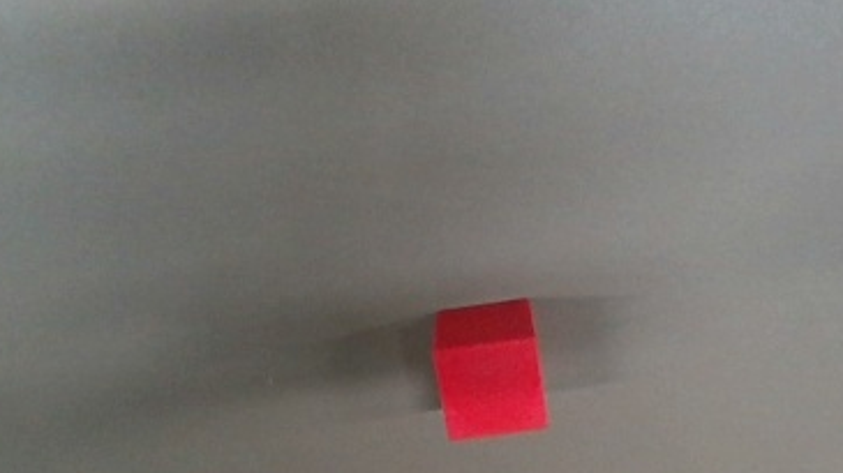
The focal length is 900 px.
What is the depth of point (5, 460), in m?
0.35
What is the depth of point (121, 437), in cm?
34.5
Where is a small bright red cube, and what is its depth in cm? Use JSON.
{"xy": [486, 347], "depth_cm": 29.8}
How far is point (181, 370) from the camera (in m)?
0.34
